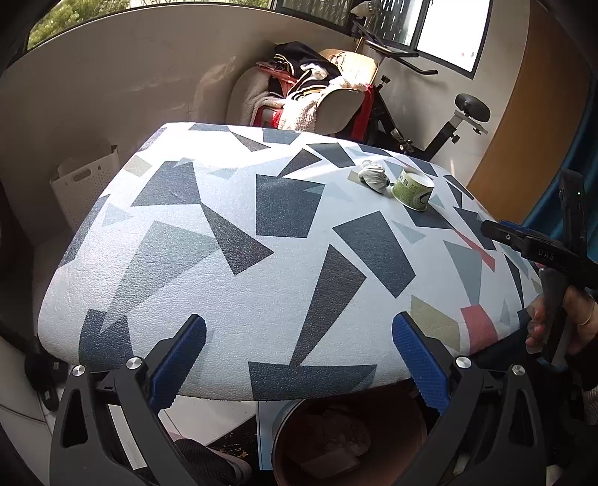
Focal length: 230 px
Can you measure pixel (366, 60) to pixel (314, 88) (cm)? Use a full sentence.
The distance from pixel (366, 60) to pixel (314, 88) is 44.2 cm.
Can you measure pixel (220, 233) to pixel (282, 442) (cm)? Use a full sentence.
The distance from pixel (220, 233) to pixel (282, 442) is 30.3 cm.
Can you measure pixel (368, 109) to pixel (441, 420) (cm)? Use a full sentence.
The distance from pixel (368, 109) to pixel (441, 420) is 122.8 cm.
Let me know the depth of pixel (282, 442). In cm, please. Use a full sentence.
The range from the camera to pixel (282, 442) is 24.0 cm.
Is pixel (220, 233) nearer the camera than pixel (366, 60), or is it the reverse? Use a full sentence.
From the camera's viewpoint, the closer of pixel (220, 233) and pixel (366, 60) is pixel (220, 233).
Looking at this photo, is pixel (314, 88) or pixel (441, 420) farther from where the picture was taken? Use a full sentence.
Of pixel (314, 88) and pixel (441, 420), the one with the larger depth is pixel (314, 88).
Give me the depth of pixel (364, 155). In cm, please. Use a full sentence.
The estimated depth of pixel (364, 155) from the camera is 53.9 cm.
